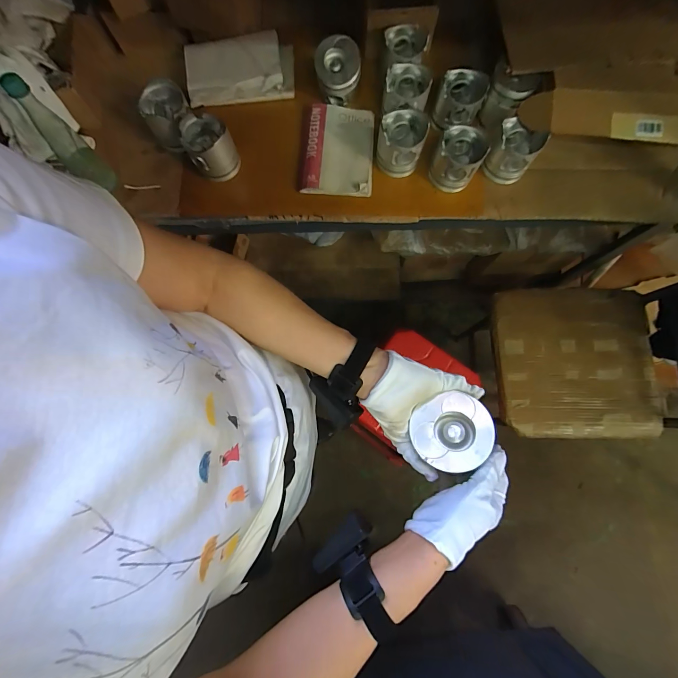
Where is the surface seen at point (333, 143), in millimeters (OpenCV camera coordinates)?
(-11, -407, 681)

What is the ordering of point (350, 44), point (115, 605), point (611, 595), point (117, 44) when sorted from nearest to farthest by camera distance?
point (115, 605) → point (350, 44) → point (117, 44) → point (611, 595)

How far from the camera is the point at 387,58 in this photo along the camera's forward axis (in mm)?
671

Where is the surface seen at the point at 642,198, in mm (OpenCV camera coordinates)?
(620, -287, 667)

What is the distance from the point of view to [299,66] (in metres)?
0.774

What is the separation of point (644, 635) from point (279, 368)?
4.794 ft

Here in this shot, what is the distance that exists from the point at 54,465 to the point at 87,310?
0.241 ft

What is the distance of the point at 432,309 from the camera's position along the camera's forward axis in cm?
130.4

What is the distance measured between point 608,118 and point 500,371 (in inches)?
21.35

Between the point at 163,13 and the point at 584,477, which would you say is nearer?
the point at 163,13

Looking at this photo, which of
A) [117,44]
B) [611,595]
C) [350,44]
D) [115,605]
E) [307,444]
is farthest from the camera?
[611,595]

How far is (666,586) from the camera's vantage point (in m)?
1.062

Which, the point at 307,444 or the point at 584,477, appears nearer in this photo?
the point at 307,444

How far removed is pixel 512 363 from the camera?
81.7 cm

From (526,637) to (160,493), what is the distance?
1.169 m

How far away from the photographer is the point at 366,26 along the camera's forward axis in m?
0.658

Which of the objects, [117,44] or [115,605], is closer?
[115,605]

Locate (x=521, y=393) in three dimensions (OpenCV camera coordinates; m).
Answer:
(0.449, 0.133, 0.804)

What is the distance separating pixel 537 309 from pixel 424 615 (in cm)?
104.9

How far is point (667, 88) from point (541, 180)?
248 mm

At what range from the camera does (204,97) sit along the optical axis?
2.291 feet

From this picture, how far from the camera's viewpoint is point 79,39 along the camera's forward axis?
69.7 centimetres

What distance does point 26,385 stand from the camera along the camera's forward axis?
141 millimetres
